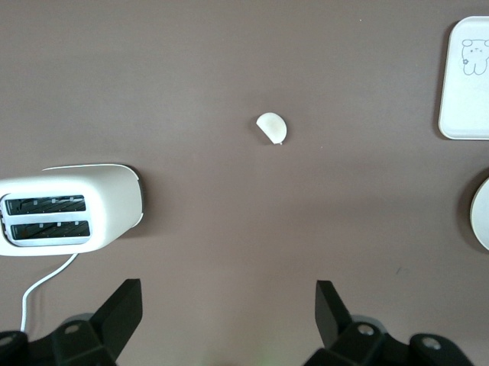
> Tell me the sideways distance I'd have to cover to line up with the cream two-slot toaster at (69, 216).
A) 277 mm left B) 277 mm right
A)
> i need the depth for the cream two-slot toaster at (69, 216)
A) 474 mm B) 818 mm
A)
